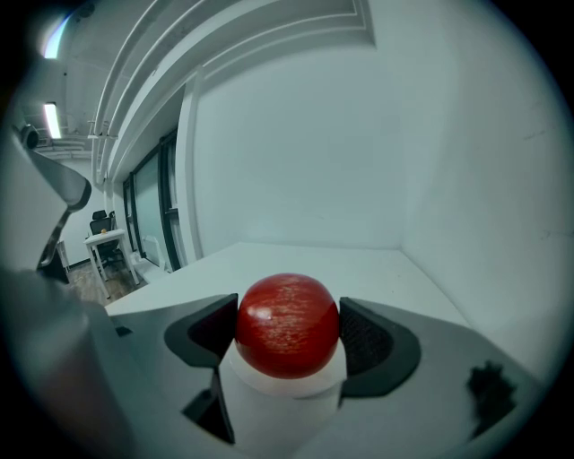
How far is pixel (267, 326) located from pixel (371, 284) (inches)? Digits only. 10.3
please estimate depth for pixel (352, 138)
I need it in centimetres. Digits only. 36.3
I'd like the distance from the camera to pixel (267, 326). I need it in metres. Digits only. 0.064
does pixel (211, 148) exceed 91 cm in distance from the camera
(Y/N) N.
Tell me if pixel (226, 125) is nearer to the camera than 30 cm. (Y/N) N.
